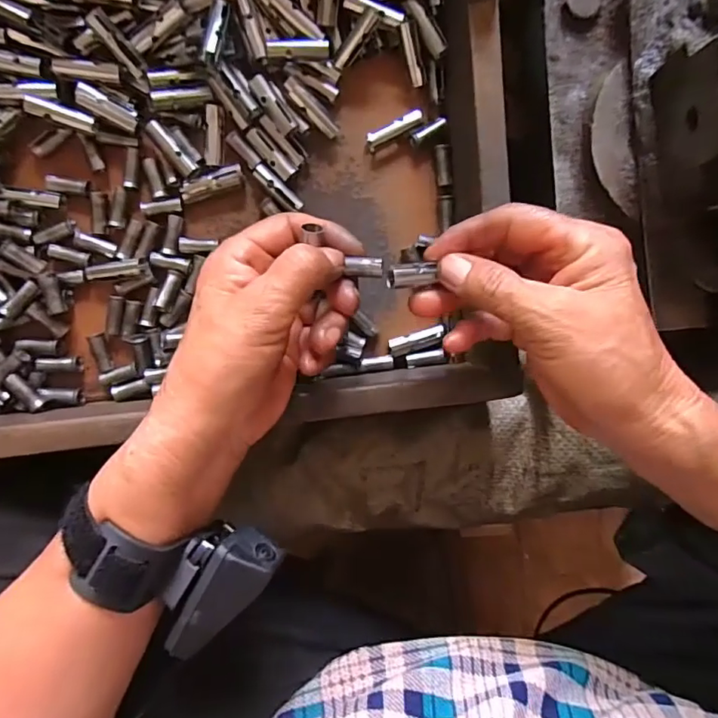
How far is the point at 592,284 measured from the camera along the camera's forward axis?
21.5cm

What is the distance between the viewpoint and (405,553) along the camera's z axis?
73.1 cm

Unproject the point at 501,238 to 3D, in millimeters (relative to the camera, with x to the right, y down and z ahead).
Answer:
(67, -57, 237)

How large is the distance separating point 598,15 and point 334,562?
0.640 meters

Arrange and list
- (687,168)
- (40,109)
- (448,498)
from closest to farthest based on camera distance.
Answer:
(687,168) → (40,109) → (448,498)

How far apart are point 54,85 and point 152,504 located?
0.808 ft

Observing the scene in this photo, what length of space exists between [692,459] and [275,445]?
0.776 feet

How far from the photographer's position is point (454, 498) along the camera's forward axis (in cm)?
35.8

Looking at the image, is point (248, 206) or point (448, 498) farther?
point (448, 498)

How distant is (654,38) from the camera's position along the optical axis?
27.2cm

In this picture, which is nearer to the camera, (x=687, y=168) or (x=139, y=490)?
(x=139, y=490)

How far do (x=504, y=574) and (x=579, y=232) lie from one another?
699 mm

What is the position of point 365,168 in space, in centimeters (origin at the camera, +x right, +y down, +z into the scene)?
(0.4, -12.5, 32.8)

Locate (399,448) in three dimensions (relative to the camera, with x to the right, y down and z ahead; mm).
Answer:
(27, 60, 351)

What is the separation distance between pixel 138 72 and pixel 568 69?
0.255 metres

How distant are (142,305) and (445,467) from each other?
8.87 inches

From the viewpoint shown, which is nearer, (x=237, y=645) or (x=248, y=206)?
(x=248, y=206)

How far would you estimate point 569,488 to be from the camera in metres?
0.333

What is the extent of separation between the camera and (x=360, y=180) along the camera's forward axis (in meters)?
0.328

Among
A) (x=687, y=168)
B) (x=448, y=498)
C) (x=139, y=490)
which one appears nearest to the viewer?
(x=139, y=490)

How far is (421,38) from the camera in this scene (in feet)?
0.992

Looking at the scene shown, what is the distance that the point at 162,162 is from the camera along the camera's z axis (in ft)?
1.006

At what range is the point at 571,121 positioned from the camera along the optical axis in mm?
296
